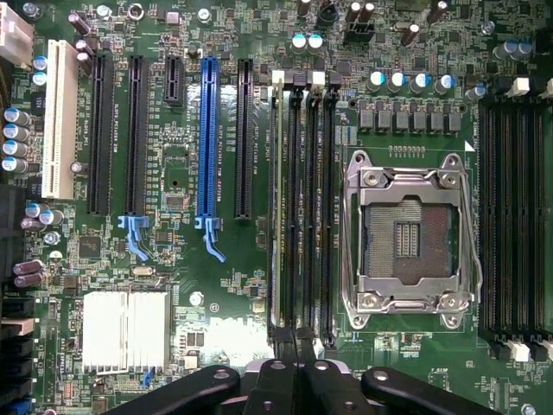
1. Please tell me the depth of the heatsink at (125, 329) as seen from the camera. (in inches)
7.2in.
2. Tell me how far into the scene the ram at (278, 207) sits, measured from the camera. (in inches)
7.7in.
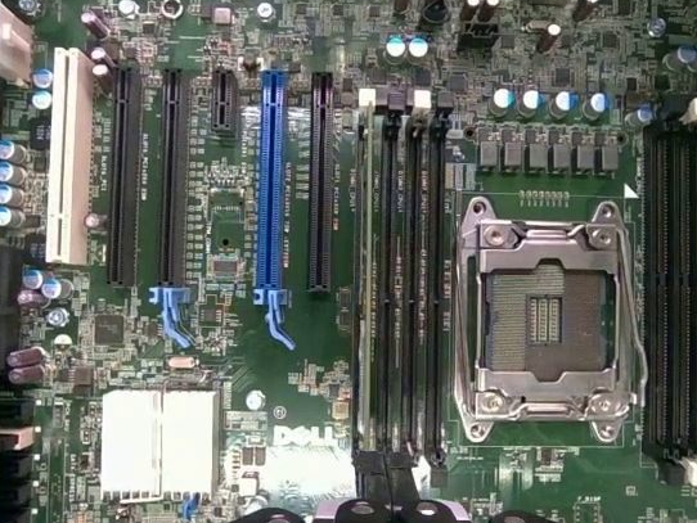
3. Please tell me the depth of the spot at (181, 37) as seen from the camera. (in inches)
8.7in.
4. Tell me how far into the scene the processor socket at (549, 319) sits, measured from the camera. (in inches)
8.3in.
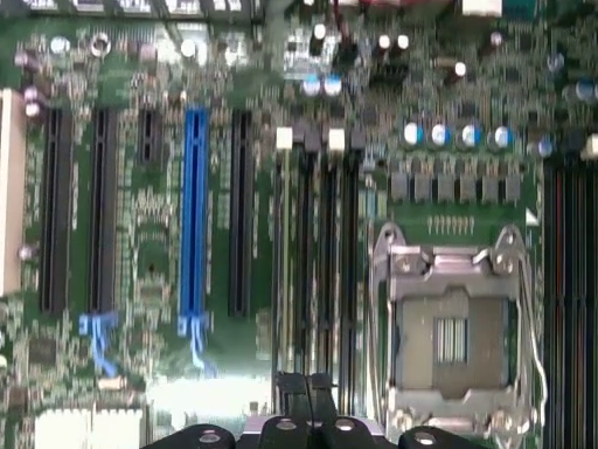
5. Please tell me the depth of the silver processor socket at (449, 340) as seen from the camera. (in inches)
8.3in.
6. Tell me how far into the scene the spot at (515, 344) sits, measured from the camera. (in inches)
8.4in.
